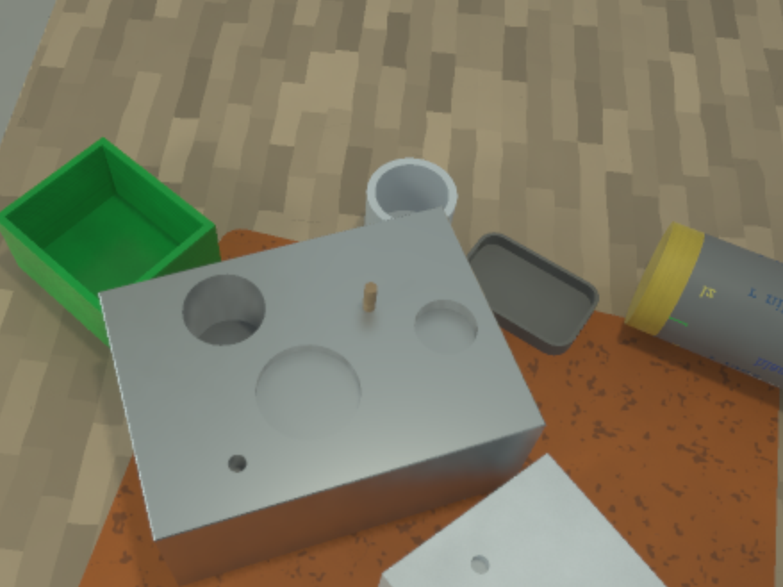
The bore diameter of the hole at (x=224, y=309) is 3.6 cm.
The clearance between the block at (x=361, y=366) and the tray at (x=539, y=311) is 1.2 cm.
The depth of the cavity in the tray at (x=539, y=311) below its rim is 0.8 cm.
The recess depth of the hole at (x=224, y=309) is 3.9 cm.
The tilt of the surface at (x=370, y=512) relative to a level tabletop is 90 deg.
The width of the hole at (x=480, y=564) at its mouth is 0.7 cm.
